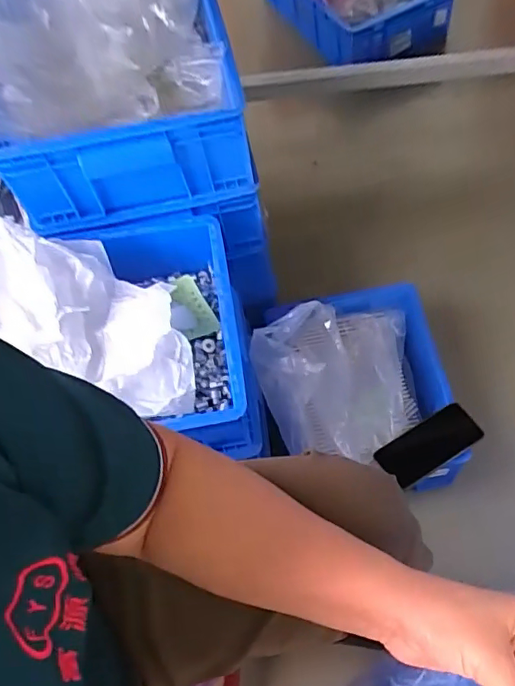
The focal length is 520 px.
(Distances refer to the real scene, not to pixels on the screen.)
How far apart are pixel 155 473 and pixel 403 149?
3.640ft

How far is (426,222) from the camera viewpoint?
4.452ft

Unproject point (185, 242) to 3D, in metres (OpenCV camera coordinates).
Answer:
(-0.084, -0.114, 0.786)

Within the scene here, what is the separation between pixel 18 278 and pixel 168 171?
221 mm

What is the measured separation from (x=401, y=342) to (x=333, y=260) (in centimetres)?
55.6

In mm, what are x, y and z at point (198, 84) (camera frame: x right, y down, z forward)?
(-54, -283, 759)

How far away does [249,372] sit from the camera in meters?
0.745

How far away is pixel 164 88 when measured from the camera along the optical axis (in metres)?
0.781

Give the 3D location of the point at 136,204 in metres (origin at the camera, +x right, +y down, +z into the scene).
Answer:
(-0.139, -0.153, 0.775)

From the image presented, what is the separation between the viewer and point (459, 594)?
269 mm

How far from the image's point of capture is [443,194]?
4.328 feet

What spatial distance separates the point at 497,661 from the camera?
23.9 centimetres

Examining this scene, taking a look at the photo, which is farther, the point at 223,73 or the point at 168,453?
the point at 223,73

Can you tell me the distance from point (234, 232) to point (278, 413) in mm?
272

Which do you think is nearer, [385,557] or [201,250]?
[385,557]

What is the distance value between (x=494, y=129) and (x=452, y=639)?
121.8 centimetres

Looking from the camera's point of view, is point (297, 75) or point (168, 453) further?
point (297, 75)

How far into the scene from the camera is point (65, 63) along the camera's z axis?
0.769 m

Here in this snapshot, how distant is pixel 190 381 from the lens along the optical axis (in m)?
0.638

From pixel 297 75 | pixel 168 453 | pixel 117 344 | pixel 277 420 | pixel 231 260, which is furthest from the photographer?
pixel 297 75

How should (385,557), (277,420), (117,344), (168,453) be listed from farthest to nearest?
(277,420) > (117,344) > (168,453) > (385,557)

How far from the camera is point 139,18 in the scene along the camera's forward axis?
0.796 m

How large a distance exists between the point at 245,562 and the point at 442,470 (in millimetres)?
537
